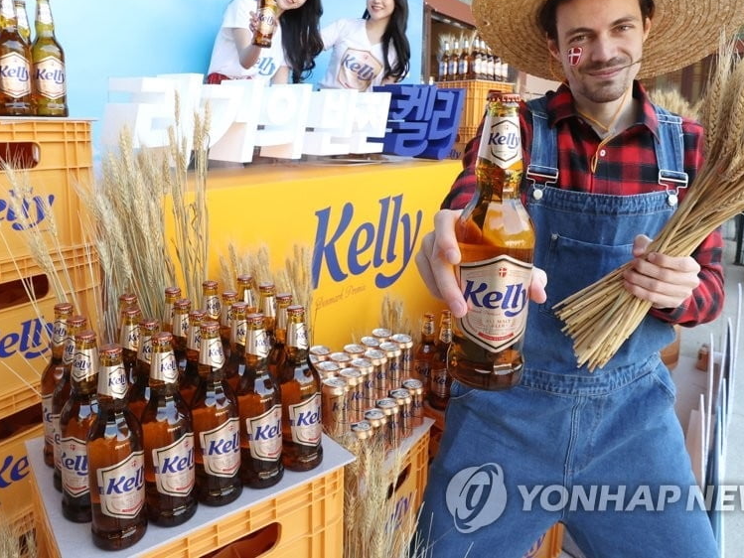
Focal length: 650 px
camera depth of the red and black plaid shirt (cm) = 102.4
